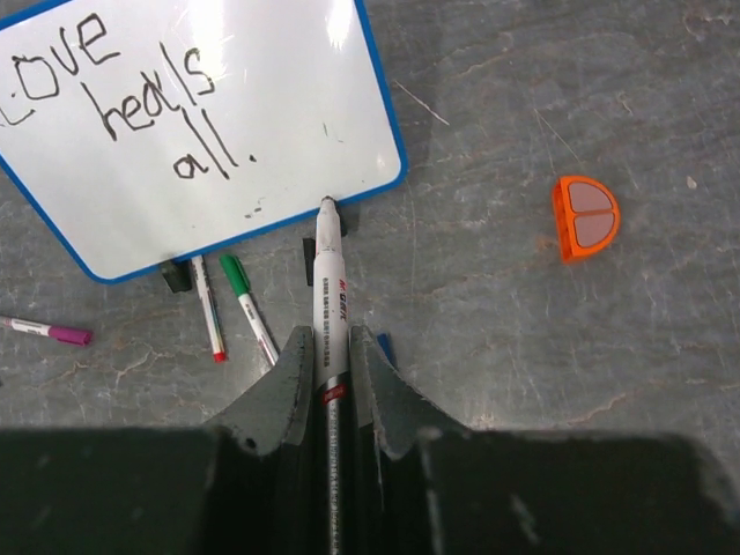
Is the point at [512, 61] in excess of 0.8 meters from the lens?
No.
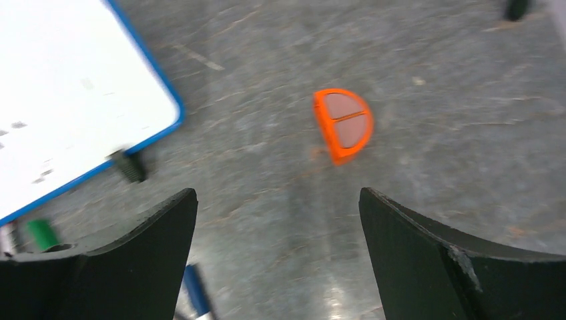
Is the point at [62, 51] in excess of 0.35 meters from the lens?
No.
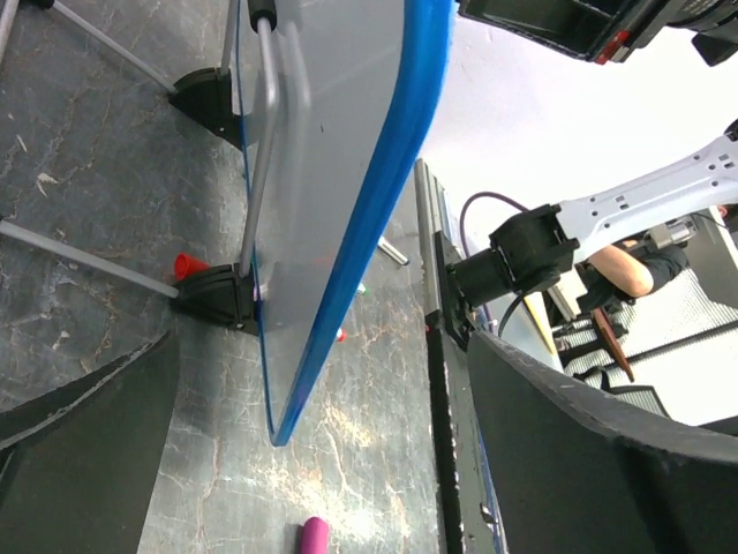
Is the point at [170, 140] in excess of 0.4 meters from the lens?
No.
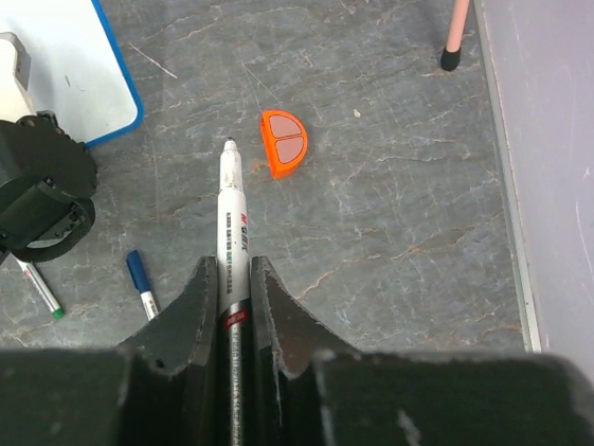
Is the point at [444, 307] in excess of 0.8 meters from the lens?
No.
